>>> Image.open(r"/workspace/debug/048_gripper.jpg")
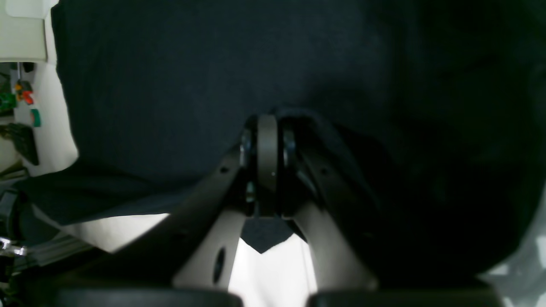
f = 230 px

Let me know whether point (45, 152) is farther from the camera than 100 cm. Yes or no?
No.
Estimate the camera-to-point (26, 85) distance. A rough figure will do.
Approximately 68 cm.
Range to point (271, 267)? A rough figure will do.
Approximately 23 cm.
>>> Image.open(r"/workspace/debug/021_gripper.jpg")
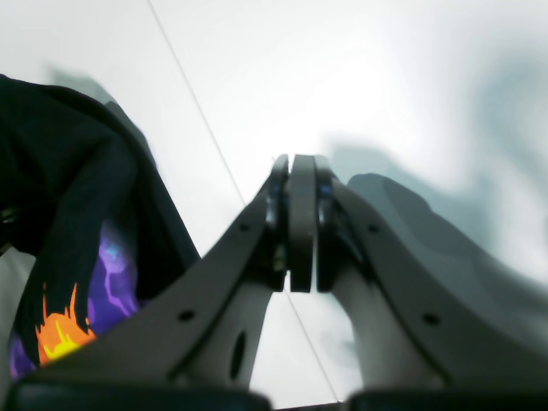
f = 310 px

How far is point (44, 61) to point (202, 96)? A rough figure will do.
Approximately 20 cm.
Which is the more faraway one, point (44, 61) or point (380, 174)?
Point (44, 61).
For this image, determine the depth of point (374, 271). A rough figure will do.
Approximately 7 cm.
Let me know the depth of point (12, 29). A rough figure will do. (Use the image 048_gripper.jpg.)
Approximately 50 cm.
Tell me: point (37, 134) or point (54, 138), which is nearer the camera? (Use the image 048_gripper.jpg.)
Point (54, 138).
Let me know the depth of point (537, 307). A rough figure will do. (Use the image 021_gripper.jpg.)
Approximately 11 cm.
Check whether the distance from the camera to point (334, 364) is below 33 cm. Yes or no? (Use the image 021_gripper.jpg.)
Yes.
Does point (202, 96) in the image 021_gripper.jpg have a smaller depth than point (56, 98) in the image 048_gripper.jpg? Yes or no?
Yes.
